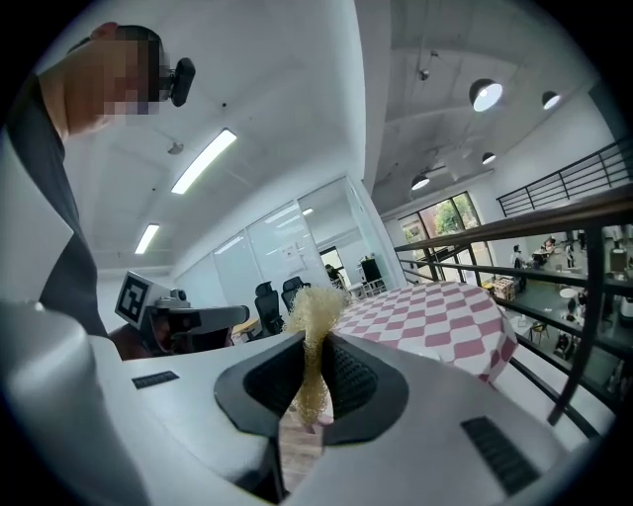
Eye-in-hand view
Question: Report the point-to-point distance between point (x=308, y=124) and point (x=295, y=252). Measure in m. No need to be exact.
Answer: 2.3 m

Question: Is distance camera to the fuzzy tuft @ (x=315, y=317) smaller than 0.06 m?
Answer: no

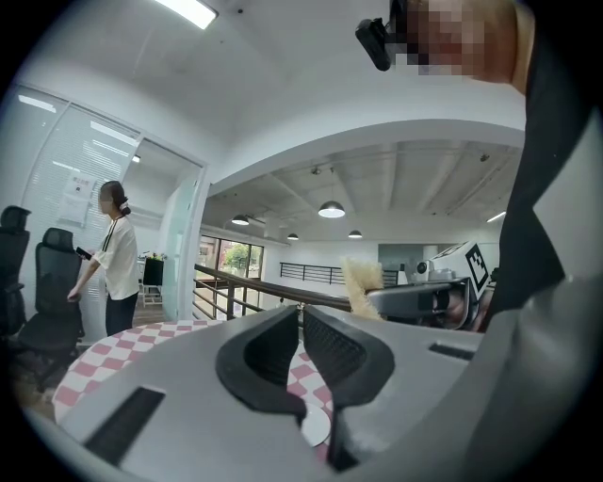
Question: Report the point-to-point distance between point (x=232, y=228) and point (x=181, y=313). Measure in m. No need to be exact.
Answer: 4.2 m

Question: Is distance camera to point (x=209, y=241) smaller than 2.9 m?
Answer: no

